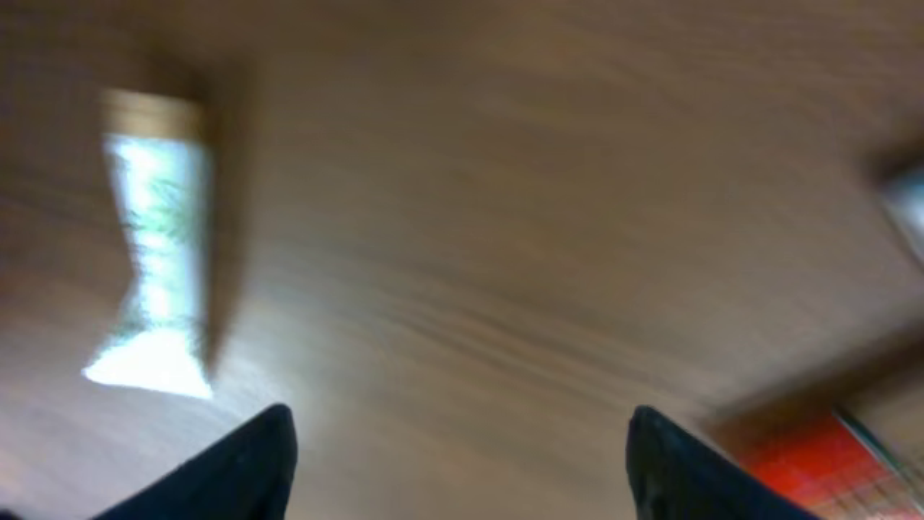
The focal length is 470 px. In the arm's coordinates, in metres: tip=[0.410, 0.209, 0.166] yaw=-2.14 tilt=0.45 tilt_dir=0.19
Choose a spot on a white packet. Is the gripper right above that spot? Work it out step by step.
White packet: pixel (152, 351)
Where the gripper would land: (560, 290)
Gap right in the image ≈ -0.269 m
Gap up in the image ≈ -0.052 m
Image right, in the arm's axes = (cos(yaw), sin(yaw)) = (cos(-2.14), sin(-2.14)) = (-0.539, -0.842)
Image up, in the arm's axes = (-sin(yaw), cos(yaw)) = (0.842, -0.539)
Move = gap right · image right + gap up · image up = -0.269 · (-0.539, -0.842) + (-0.052) · (0.842, -0.539) = (0.101, 0.255) m
New position = tip + move = (0.410, 0.209) + (0.101, 0.255) = (0.511, 0.464) m
Distance to move = √(0.101² + 0.255²) = 0.274 m
Lined up (within 0.02 m)? 0.274 ≥ 0.02, so no
